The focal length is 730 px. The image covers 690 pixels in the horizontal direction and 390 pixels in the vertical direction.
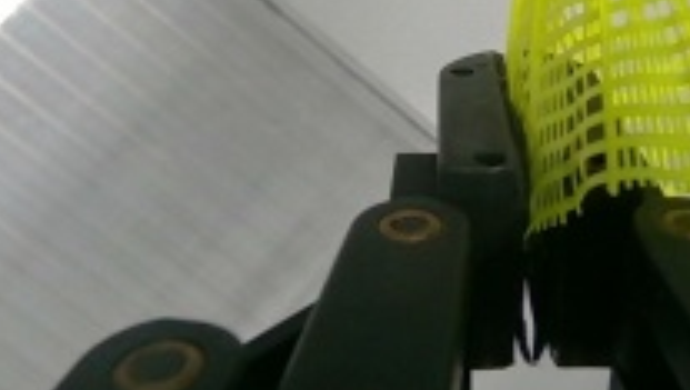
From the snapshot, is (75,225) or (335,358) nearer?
(335,358)

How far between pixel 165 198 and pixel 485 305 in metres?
0.15

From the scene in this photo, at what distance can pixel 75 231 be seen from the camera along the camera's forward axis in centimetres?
22.0

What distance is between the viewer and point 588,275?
8.3 centimetres

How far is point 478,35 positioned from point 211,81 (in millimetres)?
78

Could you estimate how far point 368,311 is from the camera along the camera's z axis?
0.07 m

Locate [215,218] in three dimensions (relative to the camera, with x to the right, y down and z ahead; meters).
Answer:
(-0.036, 0.006, 0.219)

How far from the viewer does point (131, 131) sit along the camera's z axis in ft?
0.71

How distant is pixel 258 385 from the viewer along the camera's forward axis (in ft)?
0.22

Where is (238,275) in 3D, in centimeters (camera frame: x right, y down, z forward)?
(-3.0, 2.3, 22.1)

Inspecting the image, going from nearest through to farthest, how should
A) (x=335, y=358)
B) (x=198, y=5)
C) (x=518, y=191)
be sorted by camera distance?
(x=335, y=358), (x=518, y=191), (x=198, y=5)

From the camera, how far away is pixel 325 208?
0.716ft

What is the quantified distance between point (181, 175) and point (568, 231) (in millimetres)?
154

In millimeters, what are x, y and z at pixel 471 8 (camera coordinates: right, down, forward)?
(38, -56, 211)

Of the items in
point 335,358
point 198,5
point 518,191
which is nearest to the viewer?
point 335,358

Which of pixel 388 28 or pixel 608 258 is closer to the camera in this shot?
pixel 608 258

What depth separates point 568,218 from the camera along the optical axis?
0.269ft

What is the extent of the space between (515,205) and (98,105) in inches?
6.30

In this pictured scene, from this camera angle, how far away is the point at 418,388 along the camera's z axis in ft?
0.19

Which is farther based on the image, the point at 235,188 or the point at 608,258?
the point at 235,188

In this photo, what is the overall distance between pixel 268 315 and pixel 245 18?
0.283ft

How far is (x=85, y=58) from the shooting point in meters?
0.21

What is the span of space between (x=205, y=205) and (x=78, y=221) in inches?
1.36
